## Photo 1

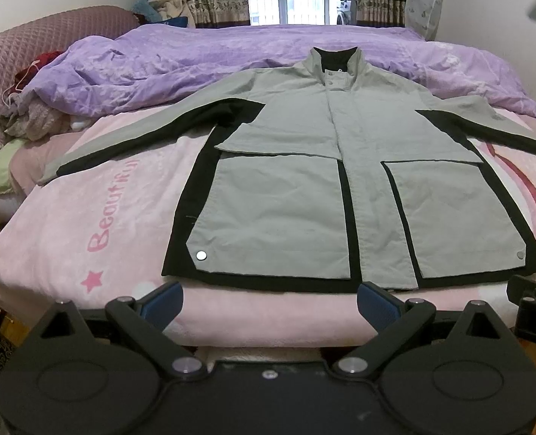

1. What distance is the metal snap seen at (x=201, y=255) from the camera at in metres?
0.313
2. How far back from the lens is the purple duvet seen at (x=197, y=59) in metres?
0.826
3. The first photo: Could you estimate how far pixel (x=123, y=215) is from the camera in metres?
0.391
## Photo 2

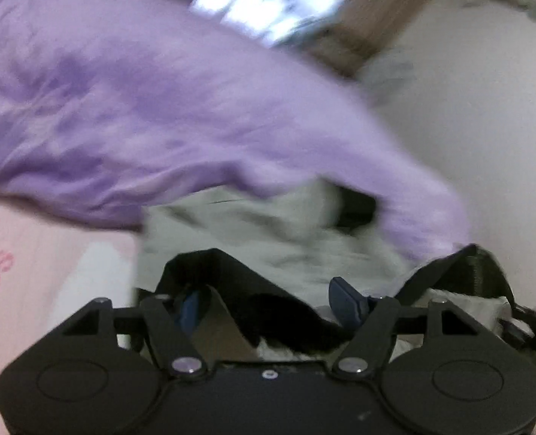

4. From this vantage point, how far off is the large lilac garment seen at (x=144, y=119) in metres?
0.348
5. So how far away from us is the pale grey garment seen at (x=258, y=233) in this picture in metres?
0.355
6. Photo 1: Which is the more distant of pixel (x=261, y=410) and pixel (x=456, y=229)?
pixel (x=456, y=229)
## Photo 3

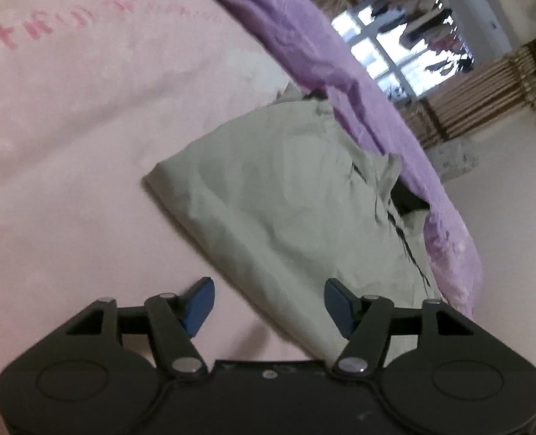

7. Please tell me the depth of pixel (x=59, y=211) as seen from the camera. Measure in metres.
0.101
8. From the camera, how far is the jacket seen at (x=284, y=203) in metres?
0.209
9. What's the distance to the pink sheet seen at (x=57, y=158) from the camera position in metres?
0.107
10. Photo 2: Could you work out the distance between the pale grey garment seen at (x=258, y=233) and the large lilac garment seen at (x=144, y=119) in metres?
0.222
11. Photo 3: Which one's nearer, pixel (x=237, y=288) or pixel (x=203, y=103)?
pixel (x=237, y=288)
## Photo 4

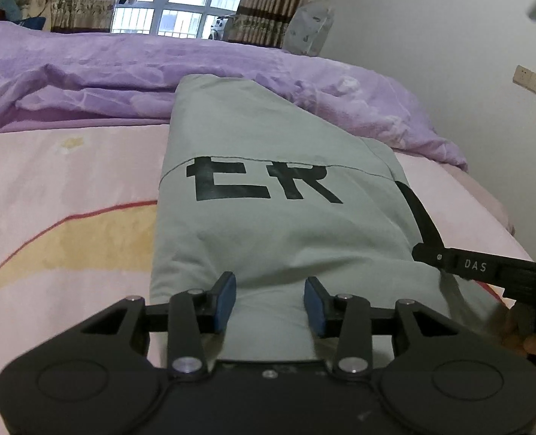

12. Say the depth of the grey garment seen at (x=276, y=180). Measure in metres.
0.204
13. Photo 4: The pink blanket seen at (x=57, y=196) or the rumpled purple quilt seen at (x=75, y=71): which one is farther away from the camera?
rumpled purple quilt
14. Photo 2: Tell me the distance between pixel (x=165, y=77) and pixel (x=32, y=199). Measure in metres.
0.298
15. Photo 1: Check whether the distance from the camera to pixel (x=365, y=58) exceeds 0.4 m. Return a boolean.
True
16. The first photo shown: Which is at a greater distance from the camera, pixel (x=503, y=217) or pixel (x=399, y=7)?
pixel (x=399, y=7)
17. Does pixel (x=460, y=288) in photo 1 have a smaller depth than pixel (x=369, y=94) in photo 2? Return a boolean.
True
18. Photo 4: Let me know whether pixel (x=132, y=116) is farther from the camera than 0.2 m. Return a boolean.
True
